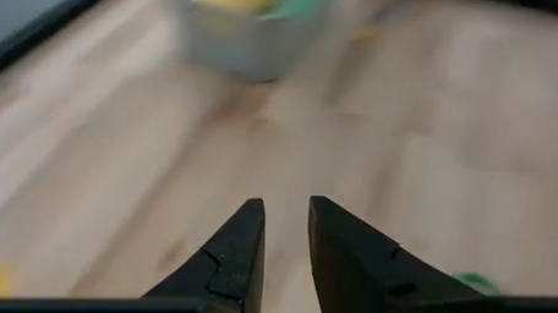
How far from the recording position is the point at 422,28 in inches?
19.14

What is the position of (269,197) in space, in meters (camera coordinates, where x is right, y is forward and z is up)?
(-0.008, 0.321, -0.033)

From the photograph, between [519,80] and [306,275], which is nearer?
[306,275]

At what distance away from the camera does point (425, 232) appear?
309 mm

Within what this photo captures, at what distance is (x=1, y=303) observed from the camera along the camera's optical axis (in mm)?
34

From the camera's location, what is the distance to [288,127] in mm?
369

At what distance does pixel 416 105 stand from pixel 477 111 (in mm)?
59

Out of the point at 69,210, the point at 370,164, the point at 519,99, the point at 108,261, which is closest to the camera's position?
the point at 108,261

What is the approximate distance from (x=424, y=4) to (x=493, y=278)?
371 millimetres

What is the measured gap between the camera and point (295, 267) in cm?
28.5

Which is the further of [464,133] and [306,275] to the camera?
[464,133]

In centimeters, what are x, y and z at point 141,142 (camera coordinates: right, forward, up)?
(-12.4, 34.8, 1.3)

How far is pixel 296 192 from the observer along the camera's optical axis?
1.067ft

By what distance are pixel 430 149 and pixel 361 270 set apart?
12.55 inches

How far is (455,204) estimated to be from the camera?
327mm

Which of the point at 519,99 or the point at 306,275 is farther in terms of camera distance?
the point at 519,99

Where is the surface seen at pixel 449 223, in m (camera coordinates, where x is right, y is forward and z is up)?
(0.131, 0.316, -0.051)

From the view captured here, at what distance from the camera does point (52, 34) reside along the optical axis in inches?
17.35

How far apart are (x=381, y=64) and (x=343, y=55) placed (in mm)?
42

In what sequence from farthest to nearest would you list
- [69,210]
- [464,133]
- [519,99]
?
1. [519,99]
2. [464,133]
3. [69,210]

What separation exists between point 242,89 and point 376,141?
0.139 metres

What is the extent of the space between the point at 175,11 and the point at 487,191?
0.327m

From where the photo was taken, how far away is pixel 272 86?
40.5 centimetres
